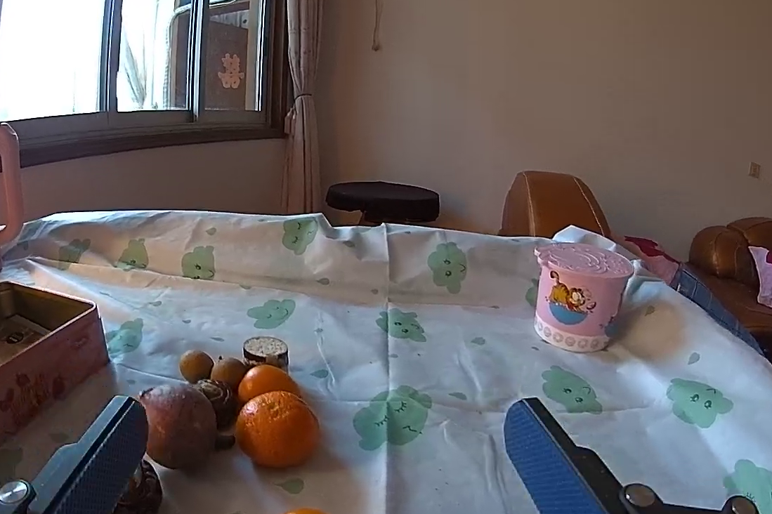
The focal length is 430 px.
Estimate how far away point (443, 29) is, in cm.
217.8
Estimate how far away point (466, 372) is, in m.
0.322
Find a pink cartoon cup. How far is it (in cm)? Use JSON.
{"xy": [584, 281], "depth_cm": 33.2}
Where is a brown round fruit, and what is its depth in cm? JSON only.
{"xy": [181, 417], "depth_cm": 20.3}
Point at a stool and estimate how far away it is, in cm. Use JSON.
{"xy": [381, 201], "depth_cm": 209.8}
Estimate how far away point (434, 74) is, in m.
2.288
